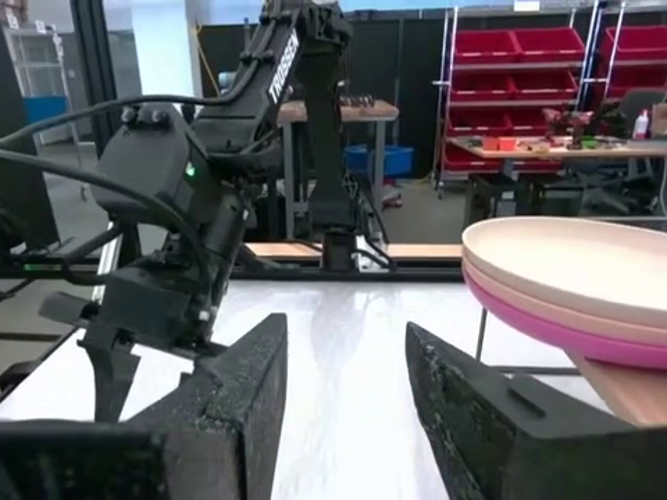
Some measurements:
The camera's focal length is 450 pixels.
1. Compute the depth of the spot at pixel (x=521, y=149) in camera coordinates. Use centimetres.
roughly 291.7 centimetres
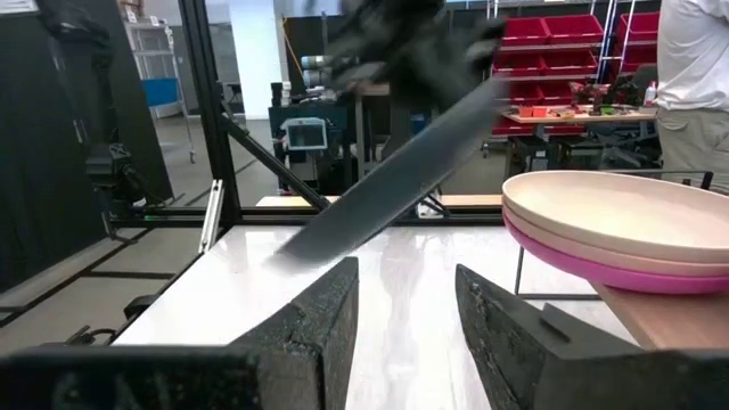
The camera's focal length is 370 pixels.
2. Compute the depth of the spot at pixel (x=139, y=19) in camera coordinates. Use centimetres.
roughly 399.5 centimetres
